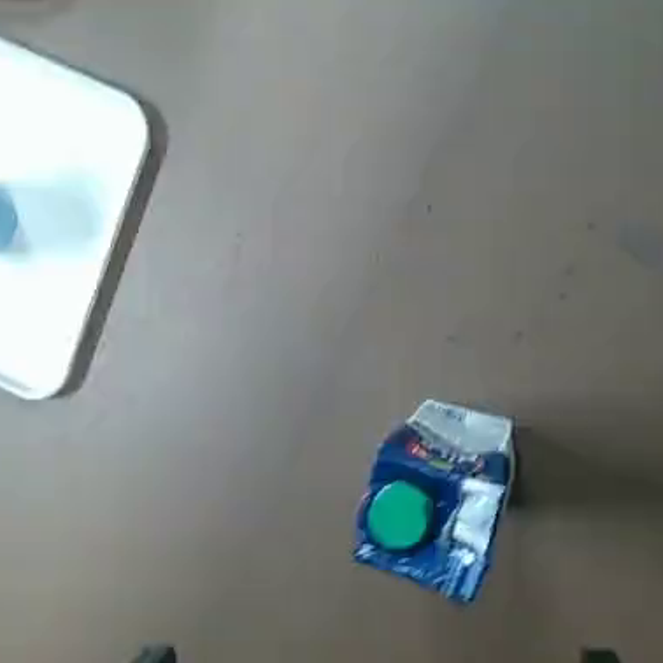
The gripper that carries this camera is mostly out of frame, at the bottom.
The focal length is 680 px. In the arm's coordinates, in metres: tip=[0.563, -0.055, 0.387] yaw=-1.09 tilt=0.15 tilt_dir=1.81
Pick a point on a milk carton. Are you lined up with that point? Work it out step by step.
Milk carton: pixel (437, 500)
Going straight down, the gripper lands at: (461, 495)
Offset right in the image ≈ -0.013 m
Offset up in the image ≈ -0.004 m
Image right, in the arm's axes = (cos(yaw), sin(yaw)) = (cos(-1.09), sin(-1.09)) = (0.462, -0.887)
Image up, in the arm's axes = (-sin(yaw), cos(yaw)) = (0.887, 0.462)
Move = offset right × image right + offset up × image up = -0.013 × (0.462, -0.887) + (-0.004) × (0.887, 0.462) = (-0.010, 0.010) m
Target = tip + move = (0.563, -0.055) + (-0.010, 0.010) = (0.553, -0.045) m
Length of the move = √((-0.010)² + 0.010²) = 0.014 m
Lined up (within 0.02 m)? 0.014 < 0.02, so yes
